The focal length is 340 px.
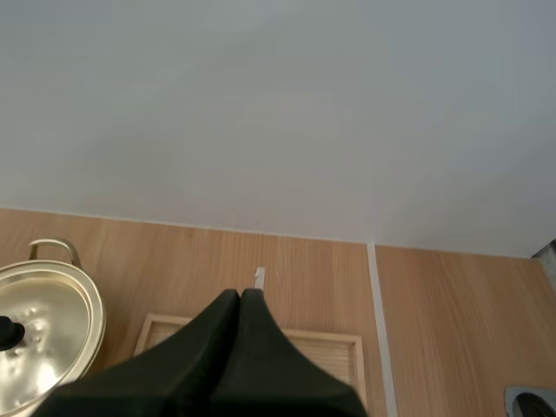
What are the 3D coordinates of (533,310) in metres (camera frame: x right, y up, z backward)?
(0.358, -0.140, -0.471)

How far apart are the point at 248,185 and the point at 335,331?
0.722ft

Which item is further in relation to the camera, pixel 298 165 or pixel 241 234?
pixel 241 234

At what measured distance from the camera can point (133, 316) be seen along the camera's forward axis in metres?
0.426

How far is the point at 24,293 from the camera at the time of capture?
0.359 m

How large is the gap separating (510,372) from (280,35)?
47.1 cm

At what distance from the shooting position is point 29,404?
0.300m

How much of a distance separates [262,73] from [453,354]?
1.333ft

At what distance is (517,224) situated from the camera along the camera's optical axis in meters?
0.463

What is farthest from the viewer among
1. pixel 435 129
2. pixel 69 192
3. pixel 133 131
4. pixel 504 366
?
pixel 69 192

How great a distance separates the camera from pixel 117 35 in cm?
28.7

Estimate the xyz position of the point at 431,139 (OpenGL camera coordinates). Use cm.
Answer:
(16.2, 7.8, -35.8)

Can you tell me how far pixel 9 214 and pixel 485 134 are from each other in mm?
647

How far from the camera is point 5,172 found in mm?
446

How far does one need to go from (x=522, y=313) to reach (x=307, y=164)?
1.217 feet

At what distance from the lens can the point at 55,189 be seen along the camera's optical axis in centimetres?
46.9

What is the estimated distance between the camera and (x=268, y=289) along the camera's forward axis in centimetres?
46.3

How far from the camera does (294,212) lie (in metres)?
0.475

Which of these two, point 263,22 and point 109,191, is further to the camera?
point 109,191

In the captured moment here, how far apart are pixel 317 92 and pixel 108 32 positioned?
191mm

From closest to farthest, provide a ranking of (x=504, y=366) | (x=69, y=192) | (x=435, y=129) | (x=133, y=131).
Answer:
(x=435, y=129) → (x=133, y=131) → (x=504, y=366) → (x=69, y=192)

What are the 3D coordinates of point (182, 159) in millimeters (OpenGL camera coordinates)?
(-119, 63, -406)

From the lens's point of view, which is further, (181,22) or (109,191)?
(109,191)
